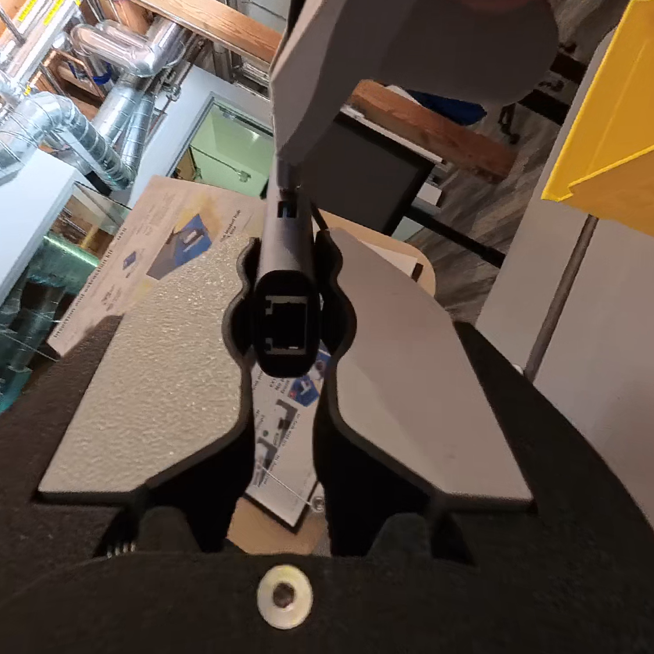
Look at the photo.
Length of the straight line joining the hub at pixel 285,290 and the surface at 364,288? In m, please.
0.02
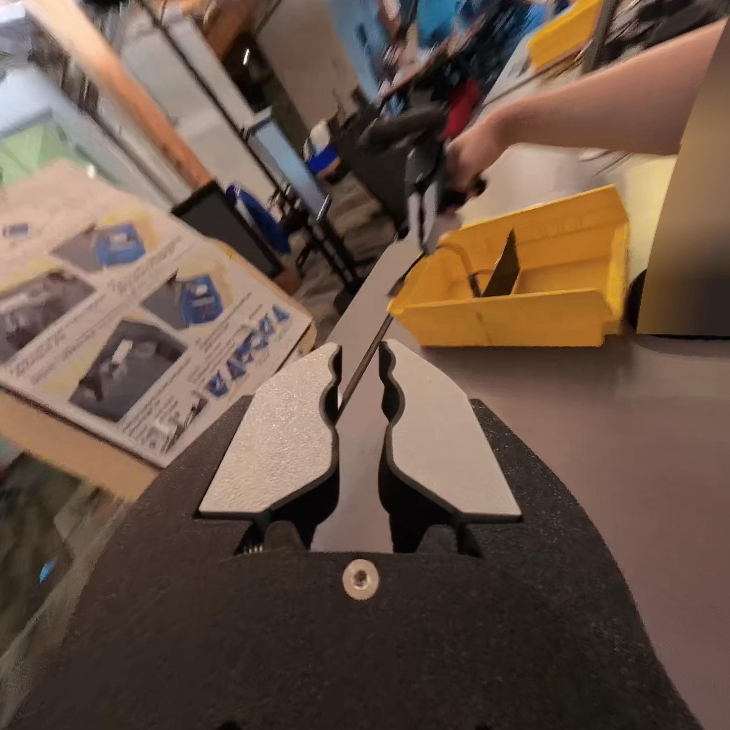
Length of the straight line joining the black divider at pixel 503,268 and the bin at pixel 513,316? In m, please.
0.12
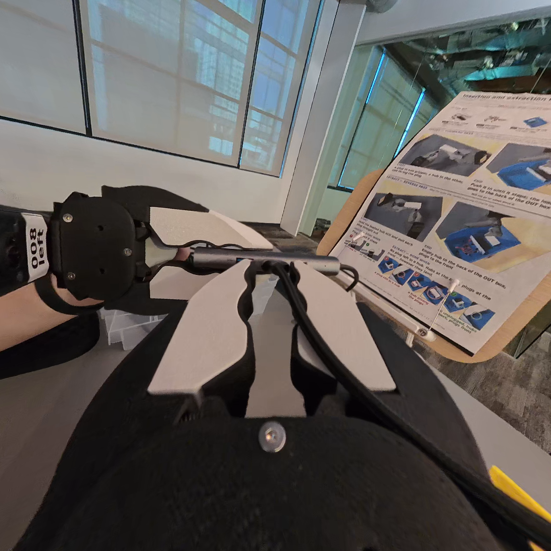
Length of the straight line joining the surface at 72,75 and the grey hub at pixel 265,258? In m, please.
2.84
